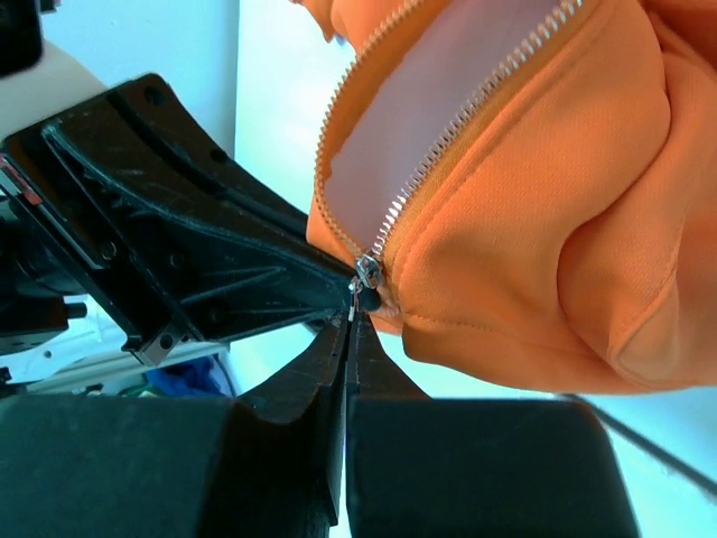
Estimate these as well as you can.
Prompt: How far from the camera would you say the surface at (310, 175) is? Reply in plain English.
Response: The surface at (310, 175) sits about 52.6 centimetres away.

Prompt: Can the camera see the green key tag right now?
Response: Nope

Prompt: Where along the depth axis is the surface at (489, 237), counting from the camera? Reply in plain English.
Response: The surface at (489, 237) sits about 12.8 centimetres away.

